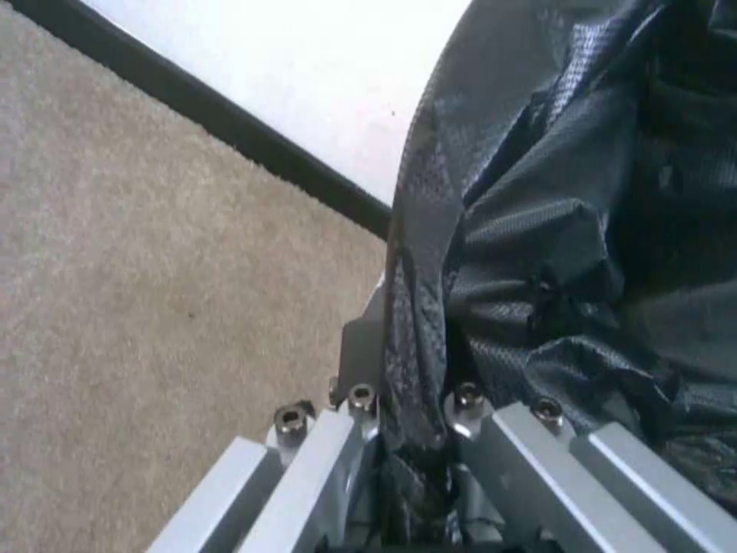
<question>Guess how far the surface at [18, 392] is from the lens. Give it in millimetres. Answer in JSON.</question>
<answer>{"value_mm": 346}</answer>
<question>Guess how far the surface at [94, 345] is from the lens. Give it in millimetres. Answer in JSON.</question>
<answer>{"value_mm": 387}</answer>
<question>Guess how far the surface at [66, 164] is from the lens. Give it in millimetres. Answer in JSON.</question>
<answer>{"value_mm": 428}</answer>
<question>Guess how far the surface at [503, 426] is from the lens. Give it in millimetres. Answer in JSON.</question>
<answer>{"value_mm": 84}</answer>
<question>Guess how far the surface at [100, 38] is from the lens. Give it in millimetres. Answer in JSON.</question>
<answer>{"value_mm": 463}</answer>
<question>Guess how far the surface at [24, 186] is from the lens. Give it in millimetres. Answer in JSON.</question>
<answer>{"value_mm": 401}</answer>
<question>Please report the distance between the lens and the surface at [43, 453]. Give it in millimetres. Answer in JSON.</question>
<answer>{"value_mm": 340}</answer>
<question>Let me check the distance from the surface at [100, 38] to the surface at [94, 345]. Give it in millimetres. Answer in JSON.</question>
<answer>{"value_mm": 292}</answer>
